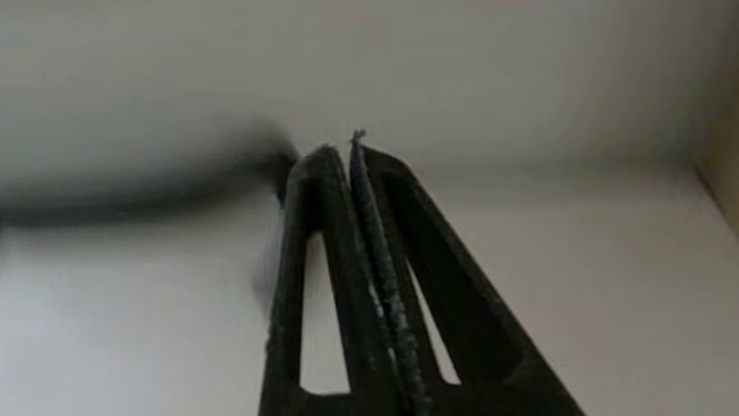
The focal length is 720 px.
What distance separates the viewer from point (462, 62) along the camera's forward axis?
384 mm

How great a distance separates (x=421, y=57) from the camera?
1.242 ft

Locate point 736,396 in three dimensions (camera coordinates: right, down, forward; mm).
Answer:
(175, 92, 378)

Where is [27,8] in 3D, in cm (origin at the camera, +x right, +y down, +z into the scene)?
(-16.8, -9.8, 33.1)

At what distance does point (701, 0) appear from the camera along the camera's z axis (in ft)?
1.224

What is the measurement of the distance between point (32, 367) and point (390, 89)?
23.5cm

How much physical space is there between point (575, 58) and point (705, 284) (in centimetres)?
14.4

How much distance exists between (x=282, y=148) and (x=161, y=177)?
0.076 metres

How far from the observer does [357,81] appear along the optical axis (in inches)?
15.12

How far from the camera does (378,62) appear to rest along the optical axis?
1.239ft

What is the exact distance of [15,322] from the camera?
0.354 m

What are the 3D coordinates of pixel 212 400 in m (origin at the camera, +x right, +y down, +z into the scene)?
(-0.080, 0.098, 0.356)

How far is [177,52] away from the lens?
1.179 feet

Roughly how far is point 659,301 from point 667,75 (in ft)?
0.392

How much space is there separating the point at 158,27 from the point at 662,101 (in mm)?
273

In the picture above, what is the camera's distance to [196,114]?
38.8 centimetres

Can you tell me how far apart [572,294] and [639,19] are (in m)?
0.144

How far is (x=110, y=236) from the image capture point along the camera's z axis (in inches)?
15.71
